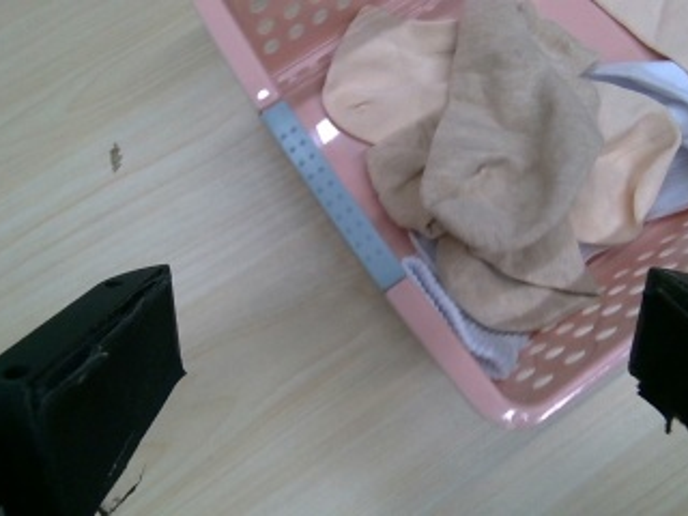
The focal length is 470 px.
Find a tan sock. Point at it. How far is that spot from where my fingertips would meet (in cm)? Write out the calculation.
Where the fingertips would meet: at (401, 289), depth ≈ 11.4 cm
Tan sock: at (641, 134), depth ≈ 22.7 cm
Ahead = object depth - fingertip depth = 22.7 - 11.4 = 11.3 cm
Right of the fingertips ≈ 12.8 cm
Down from the fingertips ≈ -6.8 cm
Total distance = √(ahead² + right² + down²) = √(11.3² + 12.8² + (-6.8)²) = 18.4 cm
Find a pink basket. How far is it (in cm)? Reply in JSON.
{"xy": [276, 35], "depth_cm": 23.2}
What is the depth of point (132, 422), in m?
0.07
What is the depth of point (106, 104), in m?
0.26
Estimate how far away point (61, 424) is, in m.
0.06
